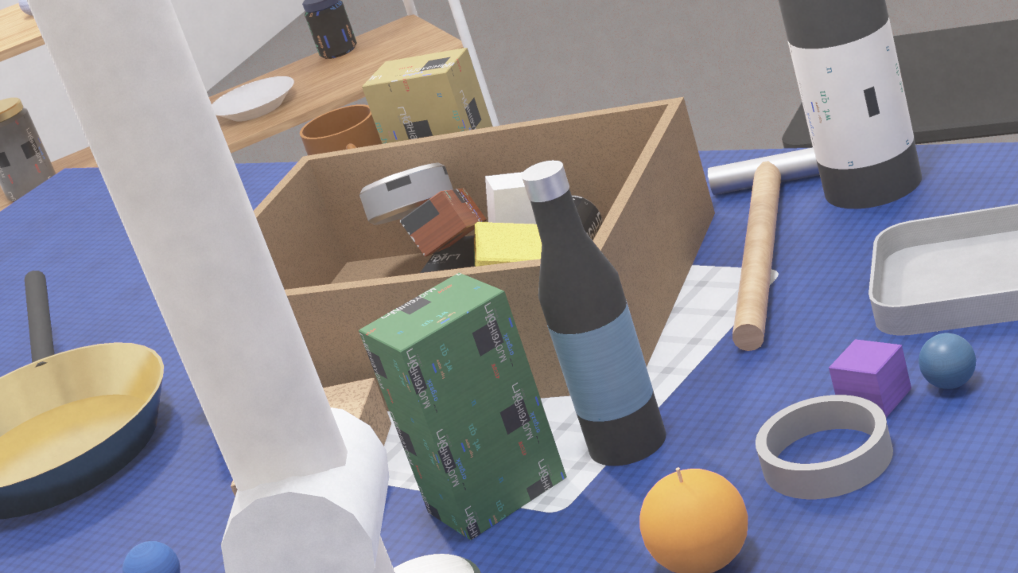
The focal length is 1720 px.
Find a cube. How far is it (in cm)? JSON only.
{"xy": [872, 373], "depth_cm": 120.7}
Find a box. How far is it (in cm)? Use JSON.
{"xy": [464, 403], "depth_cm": 121.0}
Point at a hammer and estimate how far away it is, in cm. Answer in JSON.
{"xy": [759, 231], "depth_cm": 148.5}
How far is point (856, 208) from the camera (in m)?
1.525
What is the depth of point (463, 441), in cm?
121.6
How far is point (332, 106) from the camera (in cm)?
265.3
